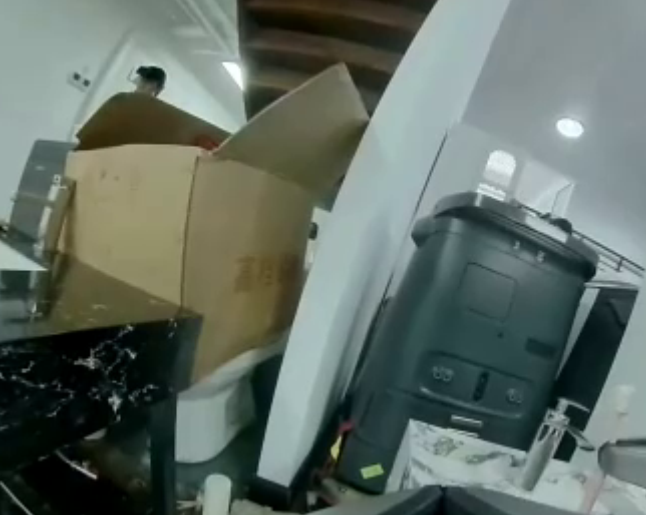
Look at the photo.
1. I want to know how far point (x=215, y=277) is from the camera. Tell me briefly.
Maybe 65.4 centimetres.
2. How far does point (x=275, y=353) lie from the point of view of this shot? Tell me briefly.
About 111.1 centimetres.
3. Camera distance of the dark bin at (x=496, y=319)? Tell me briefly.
I'd estimate 68.2 centimetres.
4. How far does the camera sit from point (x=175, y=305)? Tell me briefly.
Roughly 58.8 centimetres.
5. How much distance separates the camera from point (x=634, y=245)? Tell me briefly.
305.5 centimetres, roughly.
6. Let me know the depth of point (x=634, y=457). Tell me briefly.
About 10.0 centimetres.
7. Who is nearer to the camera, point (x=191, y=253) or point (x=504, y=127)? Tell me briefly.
I'd say point (x=191, y=253).
